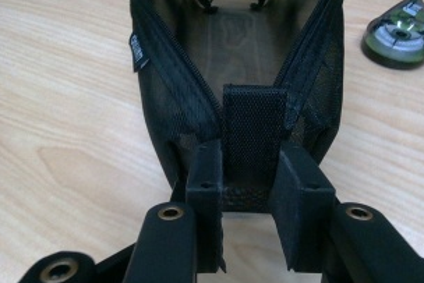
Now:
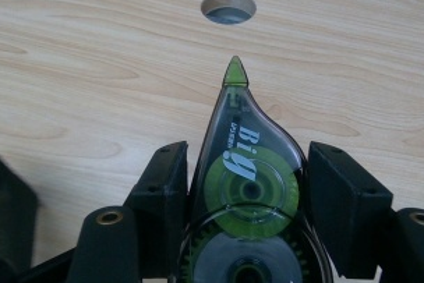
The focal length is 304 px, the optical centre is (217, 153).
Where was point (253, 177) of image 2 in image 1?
out of view
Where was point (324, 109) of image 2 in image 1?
out of view
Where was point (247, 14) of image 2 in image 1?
out of view
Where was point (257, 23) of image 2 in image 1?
out of view
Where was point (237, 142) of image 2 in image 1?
out of view
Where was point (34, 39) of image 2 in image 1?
out of view
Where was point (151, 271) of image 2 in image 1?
on the gripper
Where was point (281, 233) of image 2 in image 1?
out of view
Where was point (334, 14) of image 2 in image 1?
out of view
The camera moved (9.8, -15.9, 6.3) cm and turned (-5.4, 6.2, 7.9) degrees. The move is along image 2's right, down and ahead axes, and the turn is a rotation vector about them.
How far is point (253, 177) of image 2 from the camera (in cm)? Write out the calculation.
Match in image 1: out of view, so can't triangulate
Depth: about 8.7 cm
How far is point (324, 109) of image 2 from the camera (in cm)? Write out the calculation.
Match in image 1: out of view, so can't triangulate
Depth: about 21.3 cm
